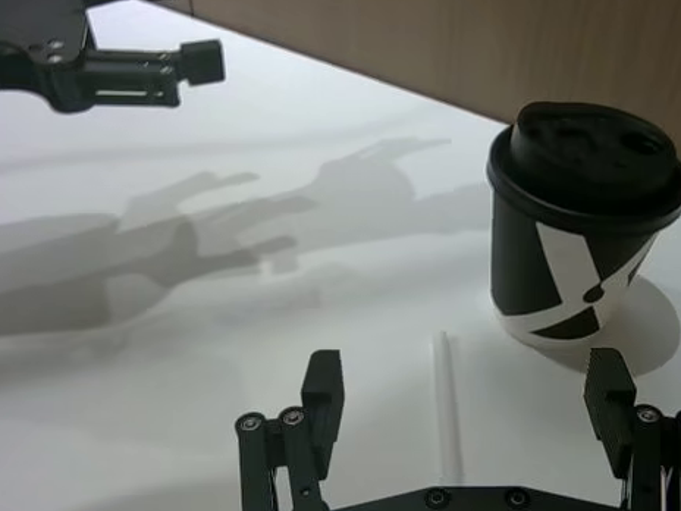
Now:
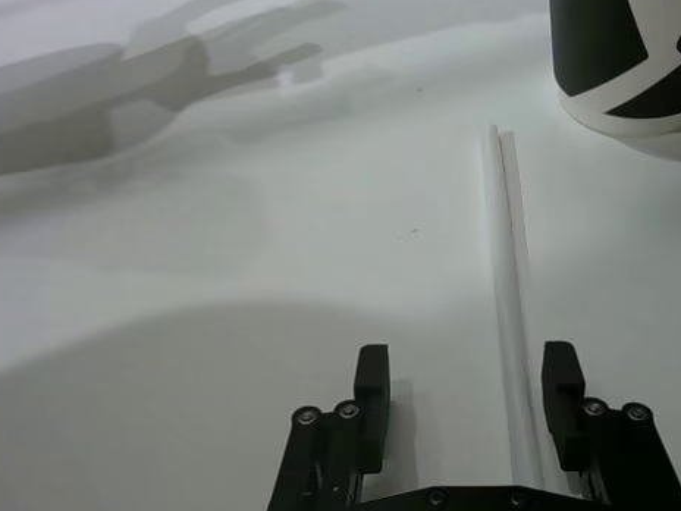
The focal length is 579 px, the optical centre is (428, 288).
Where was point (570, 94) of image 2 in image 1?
[504, 314]
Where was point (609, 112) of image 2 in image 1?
[533, 332]
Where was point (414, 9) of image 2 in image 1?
[376, 215]
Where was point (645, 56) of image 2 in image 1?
[560, 302]
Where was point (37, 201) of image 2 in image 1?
[31, 365]
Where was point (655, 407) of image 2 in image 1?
out of view
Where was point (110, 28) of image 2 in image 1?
[105, 198]
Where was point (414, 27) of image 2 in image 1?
[376, 231]
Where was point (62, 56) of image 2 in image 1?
[57, 221]
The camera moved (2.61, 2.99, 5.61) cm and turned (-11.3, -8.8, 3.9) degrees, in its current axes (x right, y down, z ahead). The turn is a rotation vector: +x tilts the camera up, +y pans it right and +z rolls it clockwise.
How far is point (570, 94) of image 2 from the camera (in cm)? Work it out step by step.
Match in image 1: (504, 314)
Lens distortion: small
Without the rotation = (504, 314) rotated by (11.3, 8.8, -3.9) degrees = (596, 189)
Disparity in y = 189 - 94 = 95 px
Pixels from centre = 189 - 288 = -99 px
Depth = (focal length * move down - pixels from centre * move ahead) / disparity = (579 * 2.99 - (-99) * 5.61) / 95 = (1731.21 - (-555.39)) / 95 = 2286.6 / 95 = 24.1 cm
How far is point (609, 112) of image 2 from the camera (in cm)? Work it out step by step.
Match in image 1: (533, 332)
Lens distortion: small
Without the rotation = (533, 332) rotated by (11.3, 8.8, -3.9) degrees = (628, 206)
Disparity in y = 206 - 112 = 94 px
Pixels from centre = 206 - 288 = -82 px
Depth = (focal length * move down - pixels from centre * move ahead) / disparity = (579 * 2.99 - (-82) * 5.61) / 94 = (1731.21 - (-460.02)) / 94 = 2191.23 / 94 = 23.3 cm
